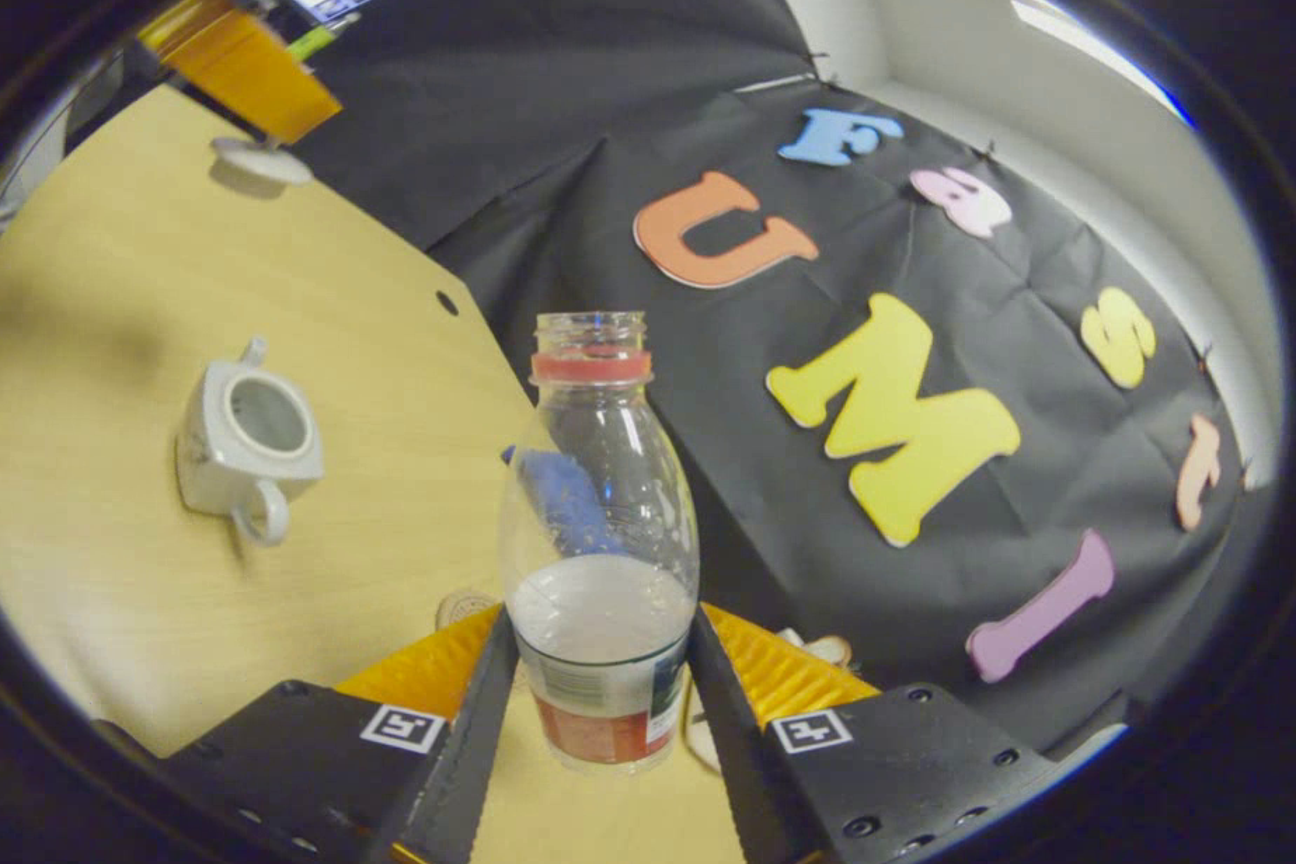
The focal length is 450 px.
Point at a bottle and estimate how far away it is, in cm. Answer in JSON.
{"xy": [596, 511], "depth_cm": 10.8}
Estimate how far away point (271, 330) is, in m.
0.30
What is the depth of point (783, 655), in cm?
9.7
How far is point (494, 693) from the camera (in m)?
0.09
